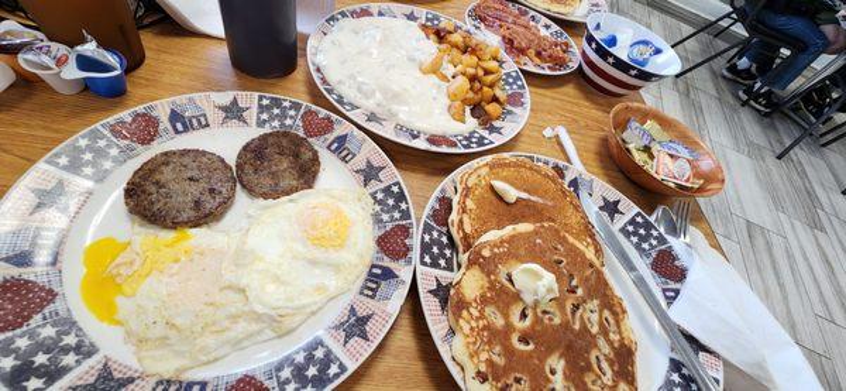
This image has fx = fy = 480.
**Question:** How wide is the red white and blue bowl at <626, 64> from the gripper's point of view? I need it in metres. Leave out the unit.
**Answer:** 0.114

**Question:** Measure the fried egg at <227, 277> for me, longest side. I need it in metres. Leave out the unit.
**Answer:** 0.186

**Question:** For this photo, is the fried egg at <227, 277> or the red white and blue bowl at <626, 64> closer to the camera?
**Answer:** fried egg

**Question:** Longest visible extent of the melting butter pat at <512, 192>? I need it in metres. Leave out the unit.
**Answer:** 0.047

